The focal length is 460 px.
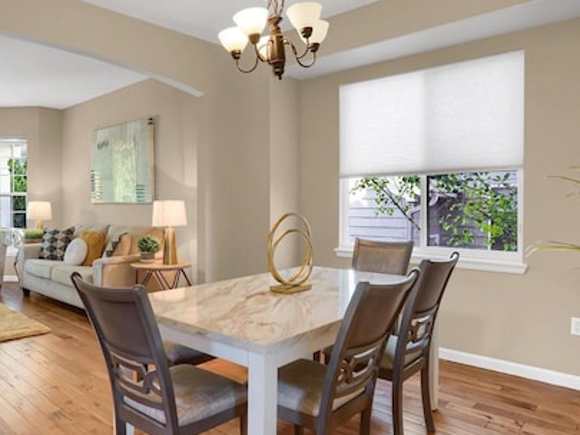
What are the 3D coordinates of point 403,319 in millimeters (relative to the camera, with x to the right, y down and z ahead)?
(506, 468, 2191)

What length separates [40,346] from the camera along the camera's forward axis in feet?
12.2

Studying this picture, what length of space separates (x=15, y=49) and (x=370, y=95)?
135 inches

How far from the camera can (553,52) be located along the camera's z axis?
3.29 meters

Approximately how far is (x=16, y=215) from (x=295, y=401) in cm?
671

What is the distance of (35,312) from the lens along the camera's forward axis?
15.9 ft

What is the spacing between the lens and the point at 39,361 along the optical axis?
337 centimetres

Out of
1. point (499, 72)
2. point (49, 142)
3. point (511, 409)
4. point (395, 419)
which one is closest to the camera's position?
point (395, 419)

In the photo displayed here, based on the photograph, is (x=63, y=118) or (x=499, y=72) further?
(x=63, y=118)

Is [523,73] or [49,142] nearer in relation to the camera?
[523,73]

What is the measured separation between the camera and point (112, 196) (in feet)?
19.6

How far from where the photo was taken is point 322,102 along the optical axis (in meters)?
4.32

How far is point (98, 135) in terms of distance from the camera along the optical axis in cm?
621

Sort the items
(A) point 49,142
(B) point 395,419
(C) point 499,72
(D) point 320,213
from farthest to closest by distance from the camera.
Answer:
(A) point 49,142, (D) point 320,213, (C) point 499,72, (B) point 395,419

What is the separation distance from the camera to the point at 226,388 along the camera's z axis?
1828 mm

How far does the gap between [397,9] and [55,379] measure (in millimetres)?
3595

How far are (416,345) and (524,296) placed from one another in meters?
1.40

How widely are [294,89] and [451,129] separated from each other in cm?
149

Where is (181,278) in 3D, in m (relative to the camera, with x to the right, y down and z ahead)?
(-1.19, 0.66, 4.86)

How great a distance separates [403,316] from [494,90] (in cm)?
213

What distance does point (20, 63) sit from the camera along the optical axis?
4.59 meters

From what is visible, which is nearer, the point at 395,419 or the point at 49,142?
the point at 395,419

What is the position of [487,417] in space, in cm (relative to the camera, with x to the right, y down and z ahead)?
(111, 114, 282)
